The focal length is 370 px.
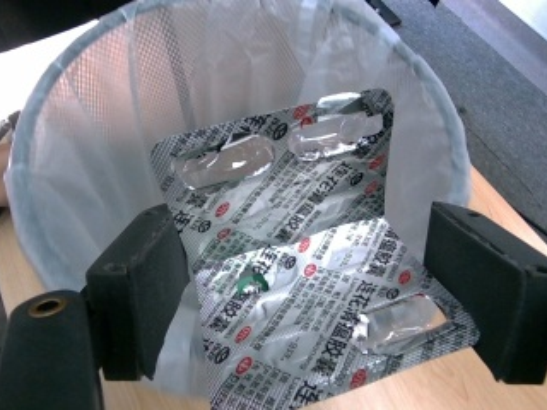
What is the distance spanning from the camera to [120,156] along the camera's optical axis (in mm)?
279

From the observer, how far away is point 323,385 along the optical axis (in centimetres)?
7.9

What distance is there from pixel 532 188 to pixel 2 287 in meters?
1.452

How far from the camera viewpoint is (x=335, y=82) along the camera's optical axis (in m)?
0.260

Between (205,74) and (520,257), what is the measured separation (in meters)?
0.261

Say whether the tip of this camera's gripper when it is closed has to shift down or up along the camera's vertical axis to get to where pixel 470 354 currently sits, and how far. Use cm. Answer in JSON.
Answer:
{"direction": "down", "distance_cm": 15.8}

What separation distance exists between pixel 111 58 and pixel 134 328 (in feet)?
0.699

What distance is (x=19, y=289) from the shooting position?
41.2 cm

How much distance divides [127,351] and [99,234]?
0.168 m

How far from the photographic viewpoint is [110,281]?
0.068m

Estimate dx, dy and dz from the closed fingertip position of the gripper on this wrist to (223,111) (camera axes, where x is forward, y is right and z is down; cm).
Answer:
(21.5, -5.3, -9.1)

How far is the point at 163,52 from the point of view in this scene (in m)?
0.257

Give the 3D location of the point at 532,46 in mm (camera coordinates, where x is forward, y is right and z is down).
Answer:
(1502, 1054, -644)

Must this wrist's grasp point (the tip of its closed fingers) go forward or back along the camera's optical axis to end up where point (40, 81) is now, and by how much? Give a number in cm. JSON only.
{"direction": "forward", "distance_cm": 8.4}

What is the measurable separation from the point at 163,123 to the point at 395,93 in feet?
0.596

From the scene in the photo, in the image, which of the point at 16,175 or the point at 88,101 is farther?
the point at 88,101

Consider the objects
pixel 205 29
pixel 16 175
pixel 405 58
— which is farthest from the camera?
pixel 205 29

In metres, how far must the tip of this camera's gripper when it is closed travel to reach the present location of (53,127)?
0.163

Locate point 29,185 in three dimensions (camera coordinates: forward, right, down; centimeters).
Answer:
(17.4, -11.5, -0.9)

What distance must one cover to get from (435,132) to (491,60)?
5.315ft

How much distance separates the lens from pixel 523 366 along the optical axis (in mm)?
73

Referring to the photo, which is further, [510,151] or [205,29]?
[510,151]

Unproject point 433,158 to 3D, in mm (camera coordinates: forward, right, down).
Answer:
(205, 88, -26)

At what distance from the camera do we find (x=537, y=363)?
73mm

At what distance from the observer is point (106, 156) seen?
0.261 metres

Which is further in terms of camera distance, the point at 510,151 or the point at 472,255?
the point at 510,151

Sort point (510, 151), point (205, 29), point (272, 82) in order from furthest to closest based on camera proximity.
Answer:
point (510, 151)
point (272, 82)
point (205, 29)
